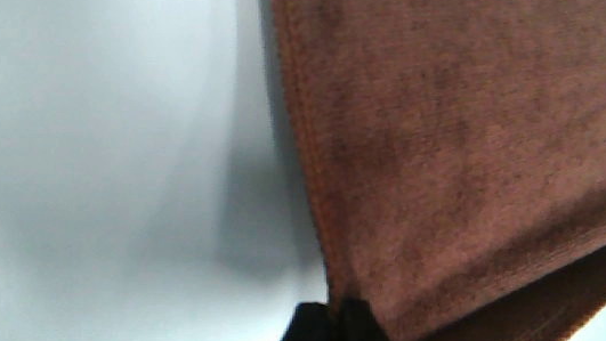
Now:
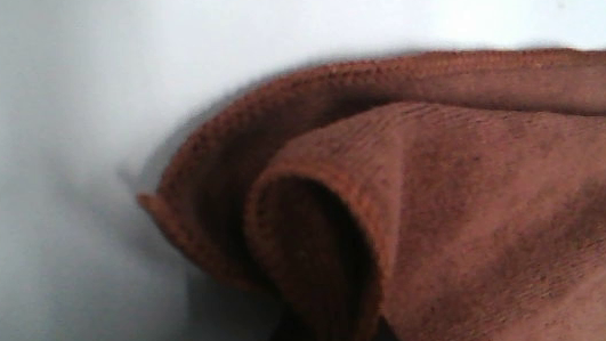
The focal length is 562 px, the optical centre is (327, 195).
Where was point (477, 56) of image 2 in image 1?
out of view
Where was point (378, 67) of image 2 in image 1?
out of view
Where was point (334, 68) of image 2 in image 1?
out of view
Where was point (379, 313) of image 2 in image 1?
on the gripper
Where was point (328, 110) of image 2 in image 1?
out of view
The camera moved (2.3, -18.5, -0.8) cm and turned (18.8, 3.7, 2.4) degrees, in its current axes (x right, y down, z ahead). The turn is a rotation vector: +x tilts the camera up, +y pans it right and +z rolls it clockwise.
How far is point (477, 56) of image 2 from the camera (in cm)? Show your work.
Same point in image 1: out of view, so can't triangulate
Depth by eye ≈ 14.7 cm
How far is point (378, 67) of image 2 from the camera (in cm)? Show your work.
Same point in image 1: out of view, so can't triangulate
Depth by eye ≈ 12.5 cm
